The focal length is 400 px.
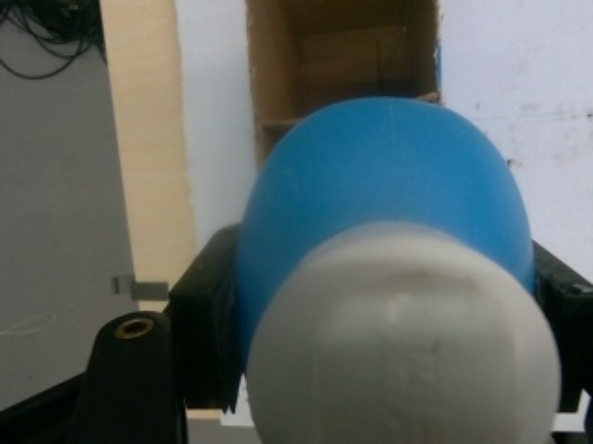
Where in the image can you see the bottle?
(378,174)

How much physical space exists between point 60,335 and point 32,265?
0.231 metres

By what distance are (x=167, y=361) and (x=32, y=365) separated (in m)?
1.554

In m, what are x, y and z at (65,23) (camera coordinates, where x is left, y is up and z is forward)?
(0.634, 0.551, 1.156)

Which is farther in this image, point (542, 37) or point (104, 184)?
point (104, 184)

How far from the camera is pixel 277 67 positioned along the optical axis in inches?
10.25

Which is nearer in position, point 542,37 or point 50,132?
point 542,37

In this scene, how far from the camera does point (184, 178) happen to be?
427mm

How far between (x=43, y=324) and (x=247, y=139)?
1.224 m

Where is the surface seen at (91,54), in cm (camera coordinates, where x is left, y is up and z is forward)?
(56.4, 46.4, 115.3)

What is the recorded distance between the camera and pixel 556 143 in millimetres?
332

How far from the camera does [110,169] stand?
3.886 feet

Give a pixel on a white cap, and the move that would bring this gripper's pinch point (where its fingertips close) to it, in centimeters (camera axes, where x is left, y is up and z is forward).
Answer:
[406, 341], offset (0.3, -0.9, -5.9)

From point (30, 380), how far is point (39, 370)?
0.161 feet

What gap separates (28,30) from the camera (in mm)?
1187

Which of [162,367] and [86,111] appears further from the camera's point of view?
[86,111]

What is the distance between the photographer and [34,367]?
4.331 feet

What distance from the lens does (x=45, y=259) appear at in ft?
4.147

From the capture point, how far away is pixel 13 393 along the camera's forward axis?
4.423 ft
